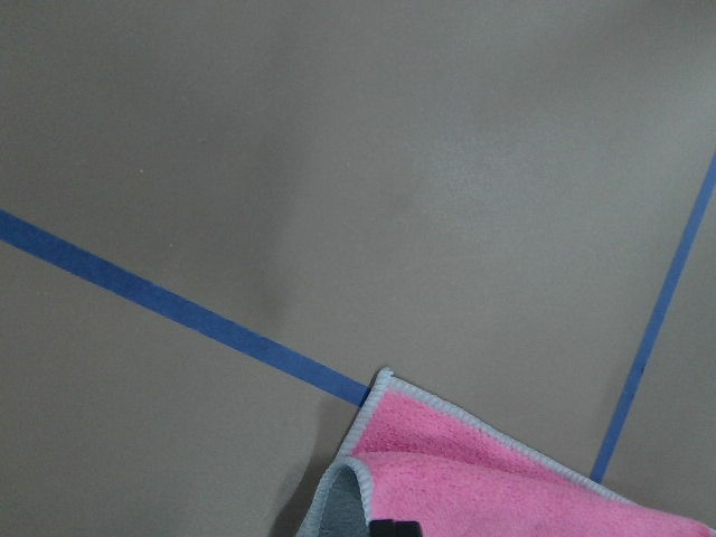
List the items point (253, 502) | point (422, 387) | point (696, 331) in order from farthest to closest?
point (696, 331) > point (422, 387) > point (253, 502)

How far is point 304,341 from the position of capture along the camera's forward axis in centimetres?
24.0

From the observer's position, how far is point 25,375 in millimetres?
202

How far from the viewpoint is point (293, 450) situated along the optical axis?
23.9 cm

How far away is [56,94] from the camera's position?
20.4cm

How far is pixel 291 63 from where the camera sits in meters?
0.235

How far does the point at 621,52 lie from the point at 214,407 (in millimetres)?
293

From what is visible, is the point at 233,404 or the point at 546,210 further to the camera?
the point at 546,210

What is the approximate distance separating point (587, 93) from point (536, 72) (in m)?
0.036

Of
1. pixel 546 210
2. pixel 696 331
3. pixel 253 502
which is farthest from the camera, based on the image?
pixel 696 331

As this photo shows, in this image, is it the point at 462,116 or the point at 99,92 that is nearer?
the point at 99,92

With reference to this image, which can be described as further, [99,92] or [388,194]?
[388,194]

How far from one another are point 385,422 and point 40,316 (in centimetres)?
15.6

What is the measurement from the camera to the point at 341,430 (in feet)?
0.809

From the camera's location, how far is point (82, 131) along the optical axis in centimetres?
20.7

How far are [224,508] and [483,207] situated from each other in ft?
0.624

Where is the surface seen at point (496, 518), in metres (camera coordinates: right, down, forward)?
(0.070, 0.126, 0.263)

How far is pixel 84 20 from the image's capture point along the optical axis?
8.11 inches

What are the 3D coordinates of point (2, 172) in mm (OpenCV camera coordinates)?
(-136, -38, 198)

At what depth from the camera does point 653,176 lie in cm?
30.8

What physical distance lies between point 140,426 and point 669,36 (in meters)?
0.358

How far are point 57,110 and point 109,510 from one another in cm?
16.3

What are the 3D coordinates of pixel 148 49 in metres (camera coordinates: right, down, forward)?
(-0.087, -0.091, 0.214)
